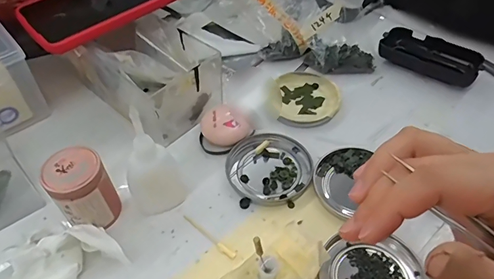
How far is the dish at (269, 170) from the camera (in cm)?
36.9
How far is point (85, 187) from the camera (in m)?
0.30
